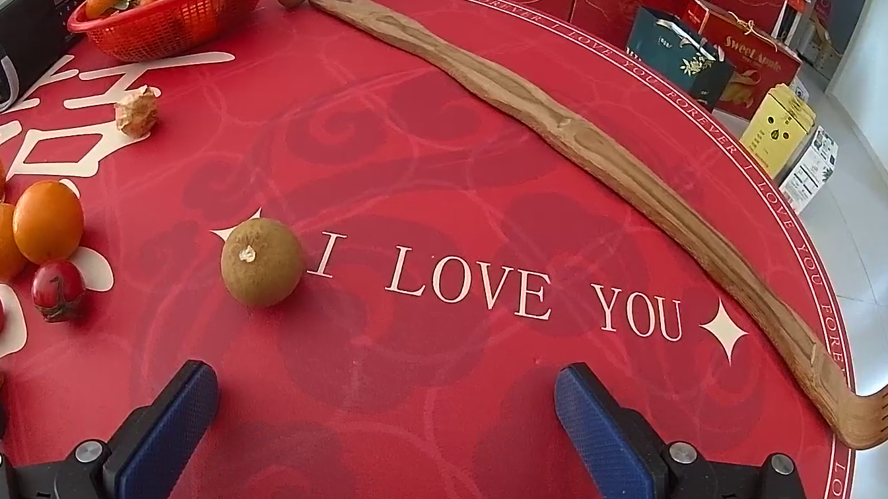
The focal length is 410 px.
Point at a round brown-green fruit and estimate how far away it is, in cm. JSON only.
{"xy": [262, 257], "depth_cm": 11.1}
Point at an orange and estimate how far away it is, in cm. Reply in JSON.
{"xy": [49, 218], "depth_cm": 11.8}
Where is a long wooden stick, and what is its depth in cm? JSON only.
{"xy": [614, 167], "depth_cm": 15.7}
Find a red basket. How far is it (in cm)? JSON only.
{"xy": [174, 25], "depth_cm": 20.2}
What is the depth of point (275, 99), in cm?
19.5
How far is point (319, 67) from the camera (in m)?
0.212
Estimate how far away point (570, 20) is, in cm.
103.9
